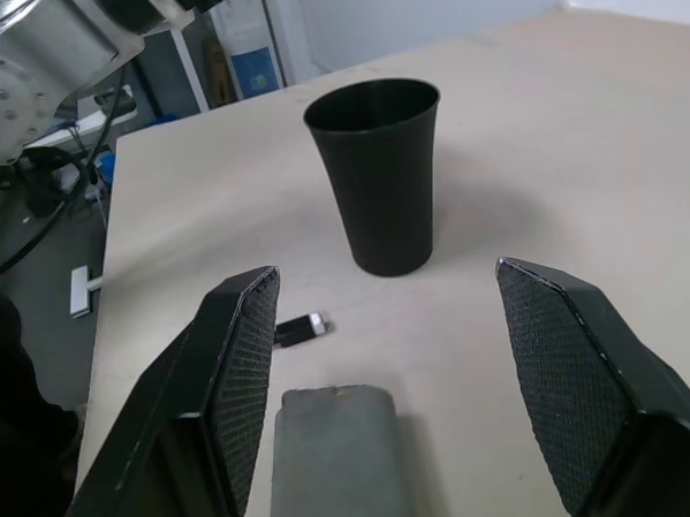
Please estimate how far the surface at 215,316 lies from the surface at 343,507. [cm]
It's about 14.3cm.
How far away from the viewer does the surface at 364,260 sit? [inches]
Roughly 12.6in from the viewpoint.
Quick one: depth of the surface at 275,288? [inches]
That's 4.0in.
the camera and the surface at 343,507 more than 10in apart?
No.
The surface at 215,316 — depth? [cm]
It's 7.3cm away.
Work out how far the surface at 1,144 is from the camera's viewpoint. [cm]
27.4cm, roughly.
